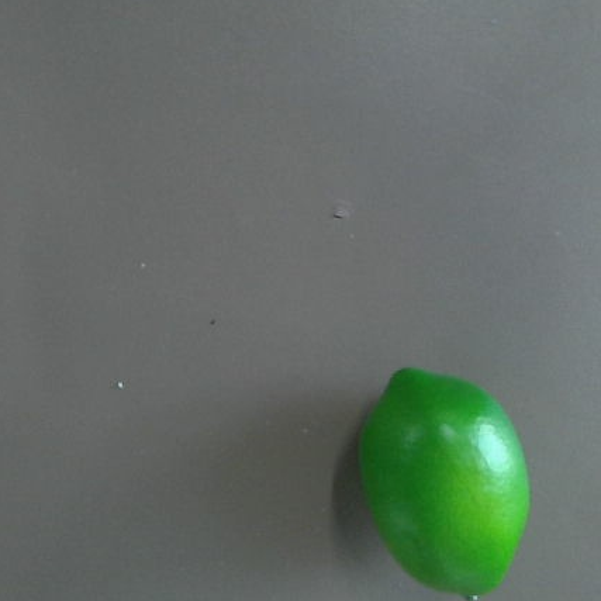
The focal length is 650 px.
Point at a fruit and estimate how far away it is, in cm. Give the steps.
Pixel: (444, 480)
Opposite edges: (414, 577), (472, 383)
Apparent size = sqrt((472 - 414)**2 + (577 - 383)**2) = 202 px
Physical size ~ 6.3 cm
Distance = focal length * physical size / apparent size = 650 * 6.3 / 202 = 20.3 cm
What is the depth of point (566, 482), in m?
0.24
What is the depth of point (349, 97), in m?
0.24
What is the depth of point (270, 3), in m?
0.23
